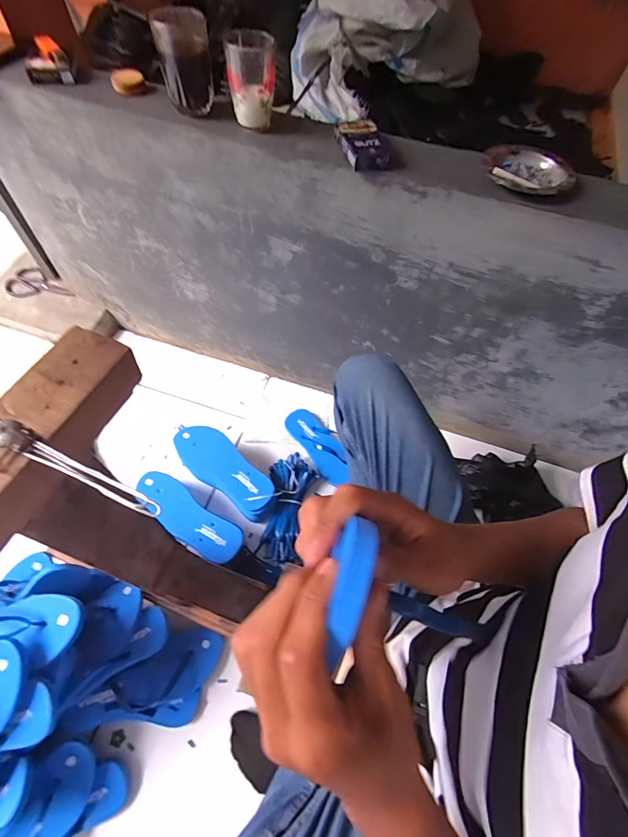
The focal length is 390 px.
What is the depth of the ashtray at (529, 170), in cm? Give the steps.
Edges: (483, 162), (576, 180)
Real span ≈ 12.7 cm
Span in the image = √((576 - 483)² + (180 - 162)²) = 95 px
Distance = focal length × real span / span in the image = 390 × 12.7 / 95 = 52.1 cm
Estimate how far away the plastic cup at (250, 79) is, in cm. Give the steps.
Edges: (248, 29), (254, 131)
Real span ≈ 14.2 cm
Span in the image = √((254 - 248)² + (131 - 29)²) = 102 px
Distance = focal length × real span / span in the image = 390 × 14.2 / 102 = 54.3 cm
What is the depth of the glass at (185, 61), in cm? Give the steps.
Edges: (173, 5), (201, 117)
Real span ≈ 16.1 cm
Span in the image = √((201 - 173)² + (117 - 5)²) = 115 px
Distance = focal length × real span / span in the image = 390 × 16.1 / 115 = 54.6 cm
